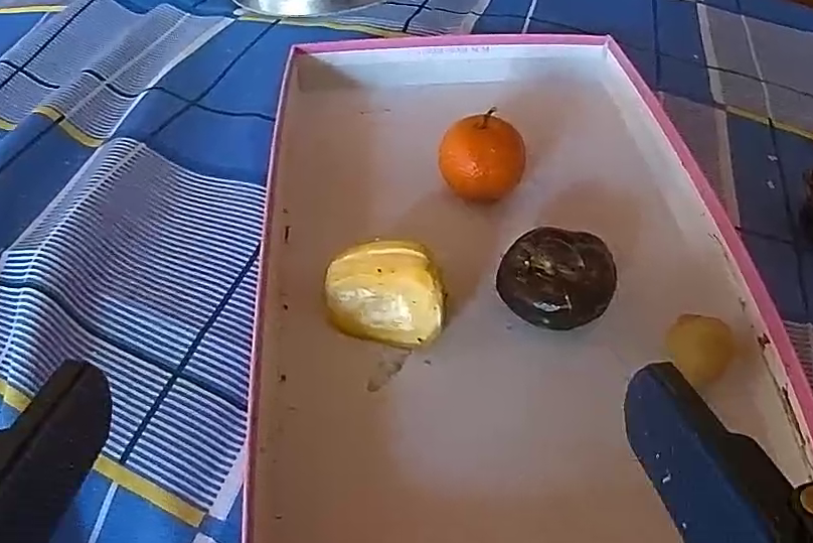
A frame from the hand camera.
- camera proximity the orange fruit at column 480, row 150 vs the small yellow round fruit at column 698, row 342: The small yellow round fruit
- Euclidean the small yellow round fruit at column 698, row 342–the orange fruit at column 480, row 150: 12.2 centimeters
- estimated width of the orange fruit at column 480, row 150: 4.0 centimeters
